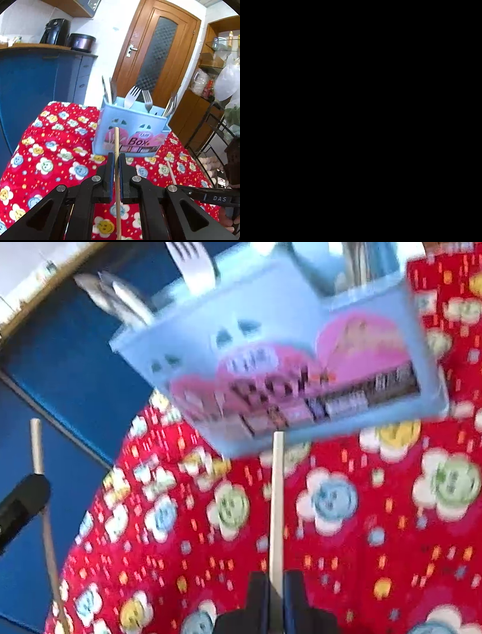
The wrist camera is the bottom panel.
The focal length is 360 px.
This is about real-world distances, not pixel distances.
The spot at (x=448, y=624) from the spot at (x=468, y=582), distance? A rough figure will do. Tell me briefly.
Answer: approx 2 centimetres
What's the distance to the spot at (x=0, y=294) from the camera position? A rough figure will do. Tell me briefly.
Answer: Roughly 90 centimetres.
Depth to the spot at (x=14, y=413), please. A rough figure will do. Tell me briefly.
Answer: 57 centimetres.
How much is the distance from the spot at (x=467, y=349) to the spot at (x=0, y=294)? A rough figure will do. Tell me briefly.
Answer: About 121 centimetres.
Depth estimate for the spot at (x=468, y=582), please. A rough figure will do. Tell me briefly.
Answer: Approximately 13 centimetres.
